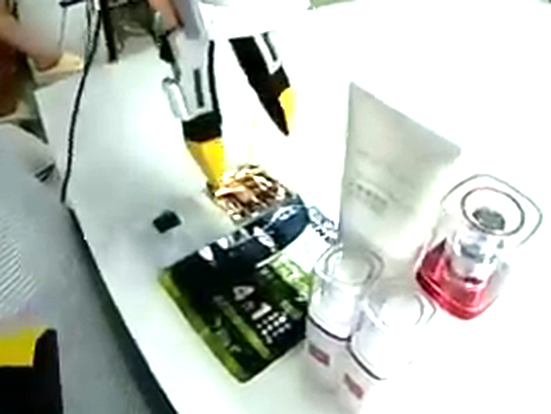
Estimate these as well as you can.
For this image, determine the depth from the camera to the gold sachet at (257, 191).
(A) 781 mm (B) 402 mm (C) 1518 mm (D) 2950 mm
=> B
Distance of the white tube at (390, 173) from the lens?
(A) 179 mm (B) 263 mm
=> A
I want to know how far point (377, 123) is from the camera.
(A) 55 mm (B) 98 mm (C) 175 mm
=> C
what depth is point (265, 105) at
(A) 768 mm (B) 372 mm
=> B
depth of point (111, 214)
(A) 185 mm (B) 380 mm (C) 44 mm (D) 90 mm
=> B
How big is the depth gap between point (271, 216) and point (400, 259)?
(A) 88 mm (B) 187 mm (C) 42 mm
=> B
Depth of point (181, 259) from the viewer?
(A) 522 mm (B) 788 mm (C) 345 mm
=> C
